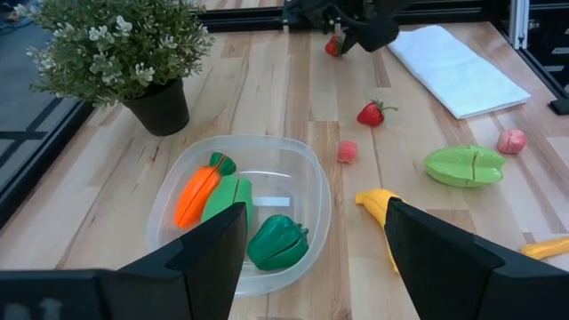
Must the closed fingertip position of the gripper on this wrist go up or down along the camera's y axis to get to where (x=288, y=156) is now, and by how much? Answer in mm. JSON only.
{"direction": "up", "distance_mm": 26}

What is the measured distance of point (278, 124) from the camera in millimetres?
423

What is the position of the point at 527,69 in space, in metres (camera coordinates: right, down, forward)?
(0.396, -0.153, 0.469)

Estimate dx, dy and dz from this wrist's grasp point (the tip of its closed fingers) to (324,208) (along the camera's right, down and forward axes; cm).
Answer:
(2.7, 2.5, 17.1)

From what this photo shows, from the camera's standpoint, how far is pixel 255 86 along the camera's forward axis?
1.601 ft

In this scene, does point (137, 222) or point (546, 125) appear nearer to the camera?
point (137, 222)

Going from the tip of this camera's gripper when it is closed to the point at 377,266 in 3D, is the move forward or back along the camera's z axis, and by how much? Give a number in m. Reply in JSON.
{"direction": "forward", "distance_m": 0.171}

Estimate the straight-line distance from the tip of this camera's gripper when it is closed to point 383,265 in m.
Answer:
0.207

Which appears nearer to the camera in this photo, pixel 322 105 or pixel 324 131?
pixel 324 131

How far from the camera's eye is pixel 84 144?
0.426m

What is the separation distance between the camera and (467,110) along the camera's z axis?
0.405m

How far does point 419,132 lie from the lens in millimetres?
393

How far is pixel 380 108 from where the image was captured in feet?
1.291

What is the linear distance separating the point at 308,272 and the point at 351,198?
0.324 feet

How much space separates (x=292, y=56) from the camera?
0.544 metres

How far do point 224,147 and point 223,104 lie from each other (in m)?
0.147

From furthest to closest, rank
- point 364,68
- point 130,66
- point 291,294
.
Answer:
point 364,68, point 130,66, point 291,294

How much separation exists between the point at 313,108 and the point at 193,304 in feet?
1.319

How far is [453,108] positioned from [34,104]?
8.917ft

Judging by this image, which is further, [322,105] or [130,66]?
[322,105]

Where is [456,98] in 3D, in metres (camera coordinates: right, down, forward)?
(0.251, -0.096, 0.424)

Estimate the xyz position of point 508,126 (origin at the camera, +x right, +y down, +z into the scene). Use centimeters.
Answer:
(30.2, -4.9, 38.8)

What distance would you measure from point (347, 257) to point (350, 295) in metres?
0.036

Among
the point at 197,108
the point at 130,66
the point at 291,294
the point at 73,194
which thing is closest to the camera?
the point at 291,294

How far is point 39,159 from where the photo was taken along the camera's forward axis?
1.279 ft

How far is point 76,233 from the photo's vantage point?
0.328m

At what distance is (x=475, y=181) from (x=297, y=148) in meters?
0.194
